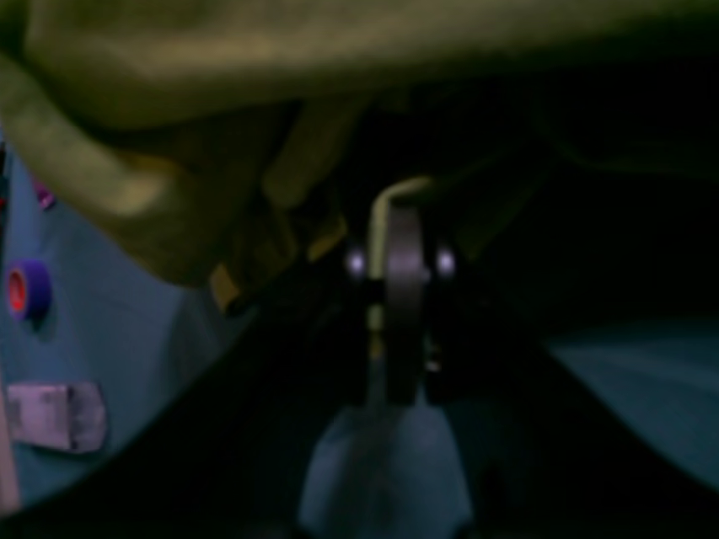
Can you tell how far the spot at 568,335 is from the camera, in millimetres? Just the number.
139

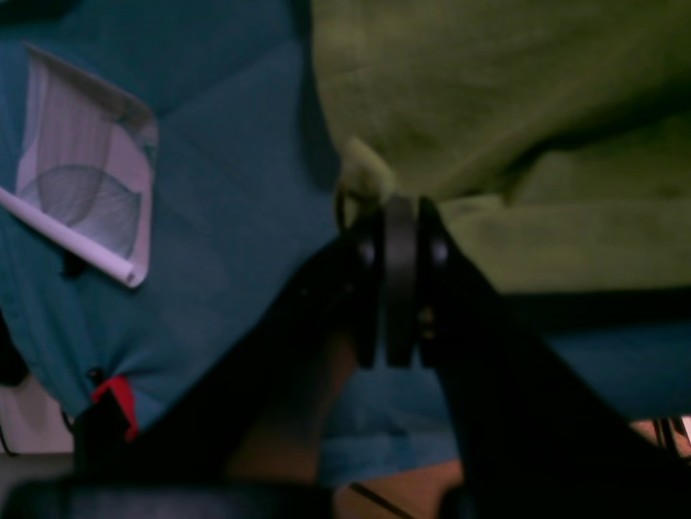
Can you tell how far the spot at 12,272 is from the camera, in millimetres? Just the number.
276

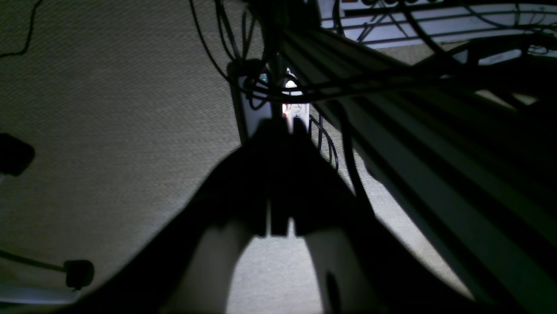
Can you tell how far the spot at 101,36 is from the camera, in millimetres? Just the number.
523

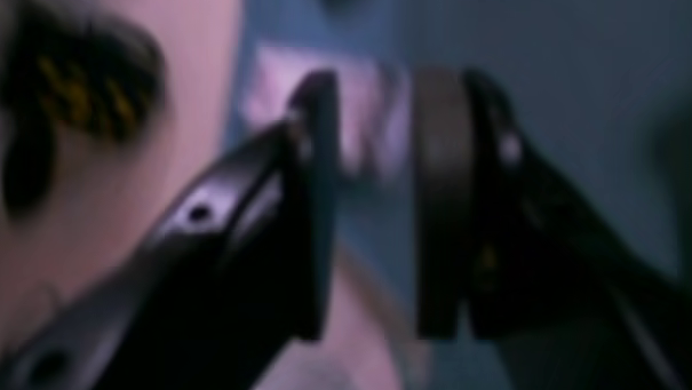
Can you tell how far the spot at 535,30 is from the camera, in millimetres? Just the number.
280

